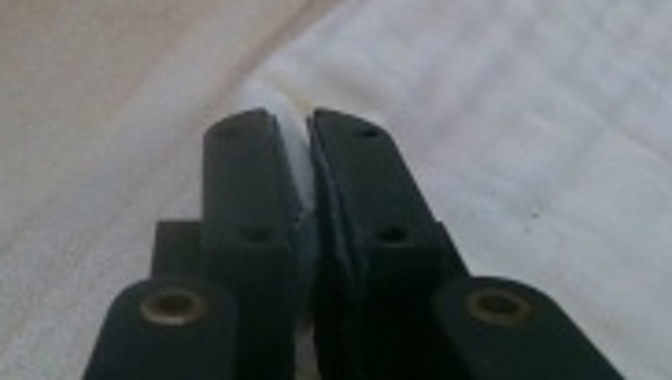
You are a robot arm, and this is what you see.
### Depth reading at the spot at (341, 263)? Tell me briefly.
Around 8.2 cm.

### Tell me how far into the scene the spot at (330, 367) sits, measured from the camera. Tell me briefly.
Estimated at 8.8 cm.

### What's the distance from my viewpoint to the spot at (396, 112)? Tell me briefly.
Around 11.2 cm.

### Are the camera and the spot at (651, 27) less than 6.1 cm apart? True or false?
False

